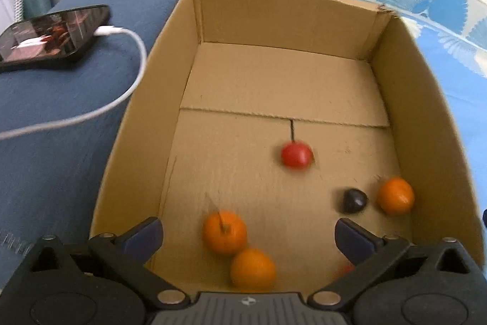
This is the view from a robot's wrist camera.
For moving the red tomato at [296, 156] to the open cardboard box at [286, 13], state the direction in the image: up or down.
Up
I need the phone at the open cardboard box at [286, 13]. Do I move it left or right in the picture?
Right
How does the red tomato at [296, 156] compare with the phone in distance from the camera? Answer farther or closer.
Farther
Quick check: is the red tomato at [296, 156] less than 10 millimeters wide? (yes/no)
No
to bring the phone to the open cardboard box at [286, 13], closer to camera or farther from camera?
Farther
Could you check if the phone is to the left or right of the dark plum in this image?
Left
